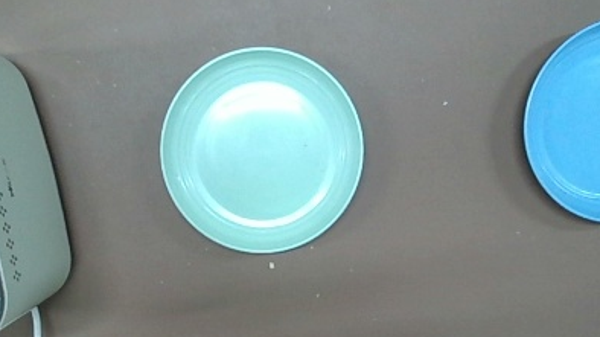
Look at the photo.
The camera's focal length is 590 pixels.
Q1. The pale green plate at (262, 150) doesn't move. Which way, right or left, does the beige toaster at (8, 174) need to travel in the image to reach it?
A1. Right

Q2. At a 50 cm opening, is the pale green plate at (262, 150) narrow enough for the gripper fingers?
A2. Yes

